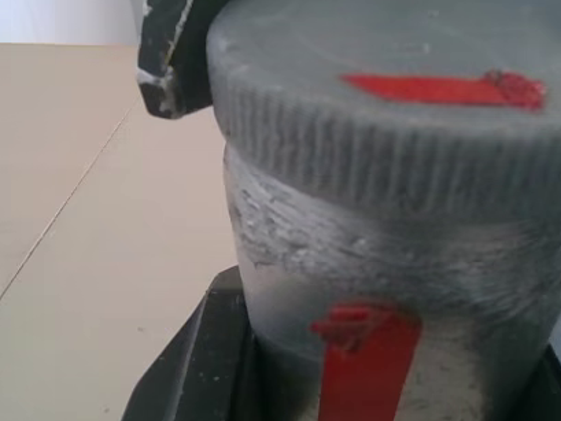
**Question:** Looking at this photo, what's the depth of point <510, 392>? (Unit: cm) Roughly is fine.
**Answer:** About 7 cm.

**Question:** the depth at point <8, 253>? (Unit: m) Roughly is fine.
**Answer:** Point <8, 253> sits about 0.38 m away.

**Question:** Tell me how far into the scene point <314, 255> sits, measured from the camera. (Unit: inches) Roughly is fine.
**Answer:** Point <314, 255> sits about 2 in away.

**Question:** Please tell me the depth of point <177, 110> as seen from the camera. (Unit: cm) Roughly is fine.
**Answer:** Looks like 6 cm.

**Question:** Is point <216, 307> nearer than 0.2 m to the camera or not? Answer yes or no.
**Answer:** yes

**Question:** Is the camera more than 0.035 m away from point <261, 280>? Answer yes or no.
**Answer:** yes

